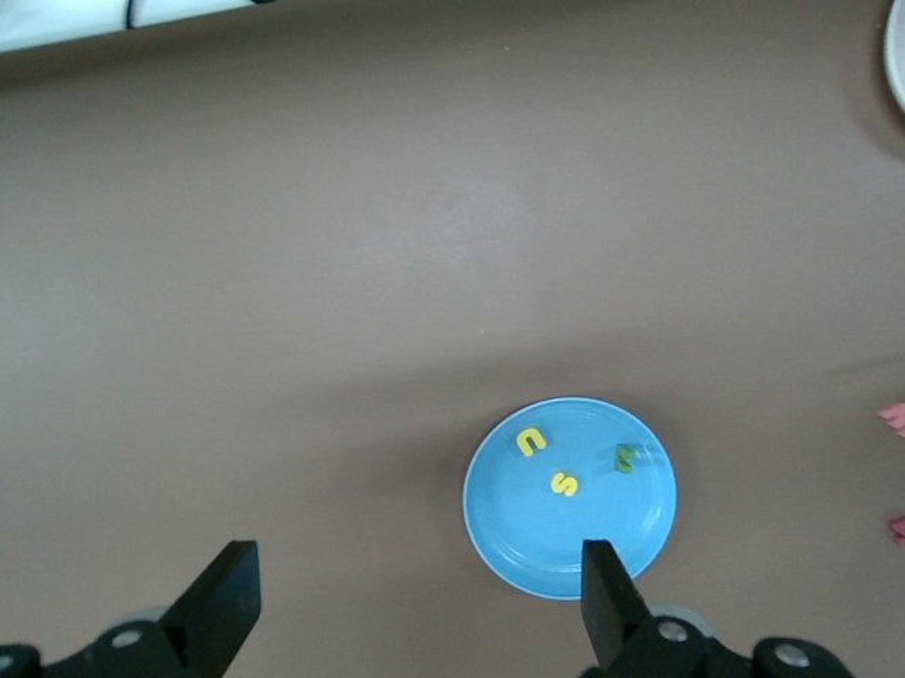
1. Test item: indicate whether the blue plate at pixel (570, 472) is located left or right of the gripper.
right
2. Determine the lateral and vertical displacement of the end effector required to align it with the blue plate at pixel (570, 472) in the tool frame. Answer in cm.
right by 12 centimetres; down by 9 centimetres
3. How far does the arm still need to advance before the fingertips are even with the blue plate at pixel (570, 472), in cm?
35 centimetres
